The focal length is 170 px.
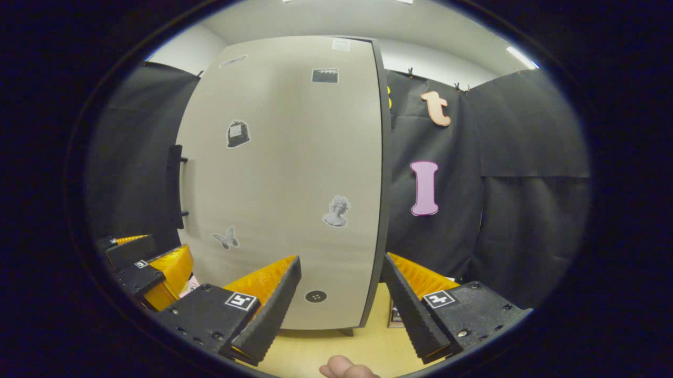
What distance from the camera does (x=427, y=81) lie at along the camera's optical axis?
2.780ft

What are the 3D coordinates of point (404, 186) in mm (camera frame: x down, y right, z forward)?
(-13, 314, 745)

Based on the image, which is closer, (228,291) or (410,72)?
(228,291)

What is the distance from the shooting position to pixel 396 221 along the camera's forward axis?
723 mm

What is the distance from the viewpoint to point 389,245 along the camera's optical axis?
2.333 feet

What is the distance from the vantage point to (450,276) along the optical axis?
2.328 ft

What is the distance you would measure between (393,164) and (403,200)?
192 millimetres

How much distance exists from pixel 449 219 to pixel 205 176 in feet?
3.21

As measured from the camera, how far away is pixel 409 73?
854 millimetres

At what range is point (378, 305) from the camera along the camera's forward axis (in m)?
0.46

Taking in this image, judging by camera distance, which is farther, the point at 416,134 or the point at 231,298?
the point at 416,134

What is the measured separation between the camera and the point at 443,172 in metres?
0.76

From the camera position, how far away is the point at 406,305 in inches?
2.94

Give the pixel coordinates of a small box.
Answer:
(394, 315)

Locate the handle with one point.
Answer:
(174, 186)

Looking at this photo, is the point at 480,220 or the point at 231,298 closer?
the point at 231,298

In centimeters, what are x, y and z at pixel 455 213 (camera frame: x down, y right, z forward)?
(14.4, 62.8, 73.6)

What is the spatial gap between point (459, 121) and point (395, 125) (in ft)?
1.67

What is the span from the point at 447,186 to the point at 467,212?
0.23 m
